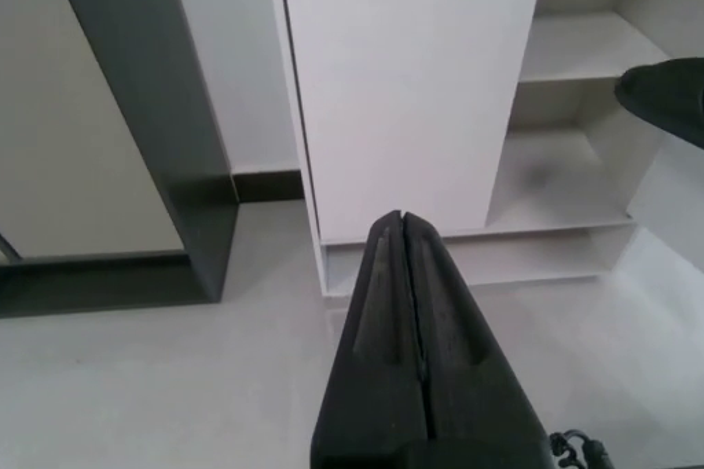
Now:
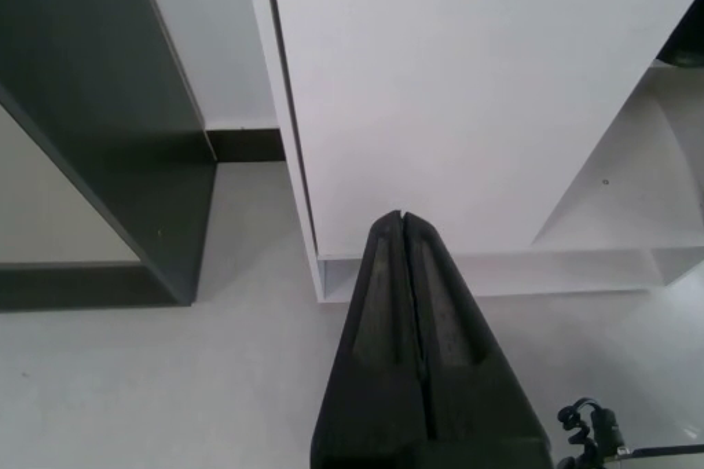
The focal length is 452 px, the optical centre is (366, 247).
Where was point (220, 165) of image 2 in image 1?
[241, 205]
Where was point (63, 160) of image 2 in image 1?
[146, 152]
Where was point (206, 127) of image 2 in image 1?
[232, 171]
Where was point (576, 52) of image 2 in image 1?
[475, 58]
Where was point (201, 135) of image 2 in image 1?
[228, 178]
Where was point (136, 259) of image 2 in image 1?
[181, 248]
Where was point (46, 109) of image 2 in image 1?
[139, 117]
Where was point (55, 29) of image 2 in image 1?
[147, 73]
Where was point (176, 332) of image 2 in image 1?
[205, 324]
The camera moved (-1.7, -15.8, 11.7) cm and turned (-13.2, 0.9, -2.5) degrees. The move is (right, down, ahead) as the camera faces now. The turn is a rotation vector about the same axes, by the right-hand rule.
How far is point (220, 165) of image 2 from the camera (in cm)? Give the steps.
Same point in image 1: (241, 205)
Lens distortion: small
Corrected for the turn = (241, 205) rotated by (13.2, -0.9, 2.5) degrees = (231, 89)
Disparity in y = 89 − 165 = -76 px
Pixels from centre = 89 − 247 = -158 px
Depth = (focal length × move down − pixels from centre × move ahead) ÷ disparity = (452 × (-15.8) − (-158) × 11.7) ÷ (-76) = (-7141.6 − (-1848.6)) ÷ (-76) = -5293 ÷ (-76) = 69.6 cm
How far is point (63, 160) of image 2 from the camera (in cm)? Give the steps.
Same point in image 1: (146, 152)
Lens distortion: small
Corrected for the turn = (146, 152) rotated by (13.2, -0.9, 2.5) degrees = (125, 23)
Disparity in y = 23 − 160 = -137 px
Pixels from centre = 23 − 247 = -224 px
Depth = (focal length × move down − pixels from centre × move ahead) ÷ disparity = (452 × (-15.8) − (-224) × 11.7) ÷ (-137) = (-7141.6 − (-2620.8)) ÷ (-137) = -4520.8 ÷ (-137) = 33.0 cm
